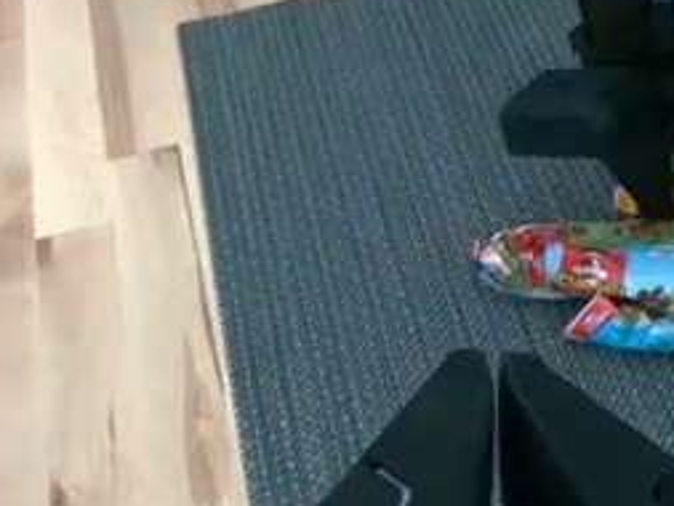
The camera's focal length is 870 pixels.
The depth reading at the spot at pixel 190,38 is 57.2 cm.
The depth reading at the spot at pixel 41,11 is 60.4 cm.
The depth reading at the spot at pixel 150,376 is 44.2 cm.
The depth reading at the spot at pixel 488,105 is 51.0 cm.
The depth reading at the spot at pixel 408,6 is 56.4 cm.
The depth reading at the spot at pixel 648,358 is 41.0 cm.
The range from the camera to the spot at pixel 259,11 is 57.7 cm.
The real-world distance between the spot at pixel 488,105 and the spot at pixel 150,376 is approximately 24.7 cm.
